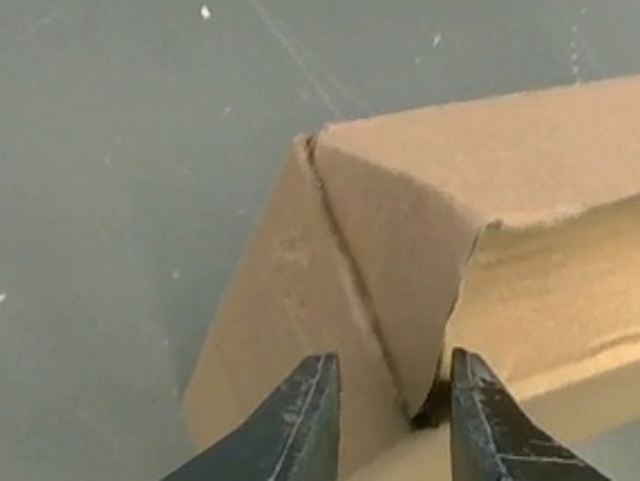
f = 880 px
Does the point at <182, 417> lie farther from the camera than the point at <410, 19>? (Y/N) N
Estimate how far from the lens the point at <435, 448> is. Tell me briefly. I'd say 18.2cm.
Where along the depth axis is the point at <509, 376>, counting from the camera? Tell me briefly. Looks like 16.4cm.
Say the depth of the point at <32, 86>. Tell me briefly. 36.0cm, roughly.
